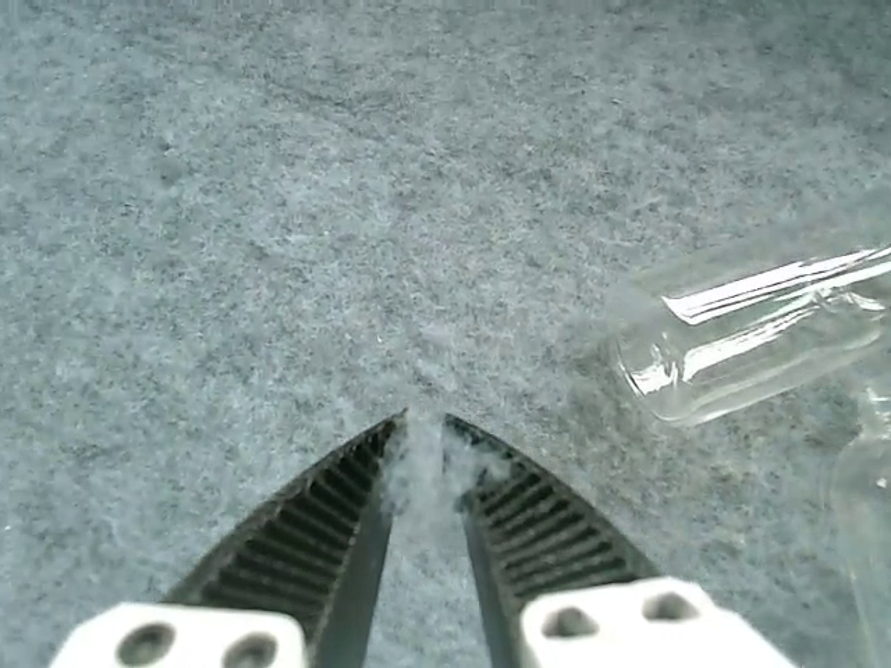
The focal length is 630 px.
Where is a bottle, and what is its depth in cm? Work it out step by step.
Position in the image: (728, 327)
Endpoints: (740, 242), (792, 388)
Size in the image = √((792 - 740)² + (388 - 242)²) = 155 px
Actual size ≈ 4.8 cm
Distance = focal length · actual size / size in the image = 630 · 4.8 / 155 = 19.5 cm
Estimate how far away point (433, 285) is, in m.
0.194
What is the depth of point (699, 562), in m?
0.167
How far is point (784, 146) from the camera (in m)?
0.215
